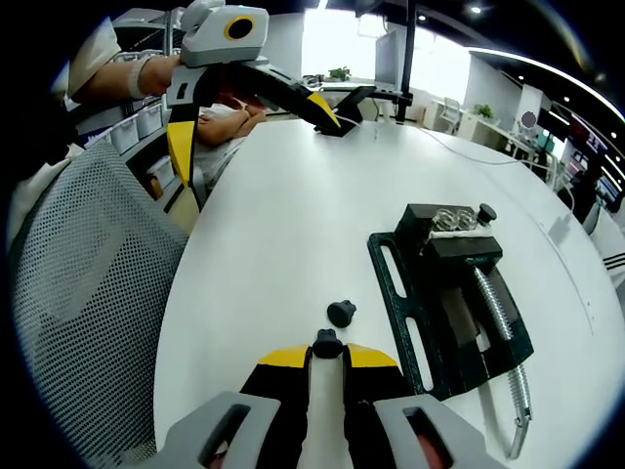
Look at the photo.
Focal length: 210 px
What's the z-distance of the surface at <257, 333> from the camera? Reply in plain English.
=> Around 12.9 cm.
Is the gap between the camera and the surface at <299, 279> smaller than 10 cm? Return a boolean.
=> False
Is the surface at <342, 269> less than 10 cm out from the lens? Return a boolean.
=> False
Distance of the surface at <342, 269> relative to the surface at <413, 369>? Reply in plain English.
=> approx 9.6 cm
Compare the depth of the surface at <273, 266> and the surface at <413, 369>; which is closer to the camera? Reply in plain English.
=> Pretty sure it's the surface at <413, 369>.
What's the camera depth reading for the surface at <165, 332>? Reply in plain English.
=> Around 11.9 cm.
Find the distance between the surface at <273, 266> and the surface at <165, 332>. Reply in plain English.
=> Around 11.1 cm, point to point.
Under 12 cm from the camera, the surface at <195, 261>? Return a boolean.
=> False
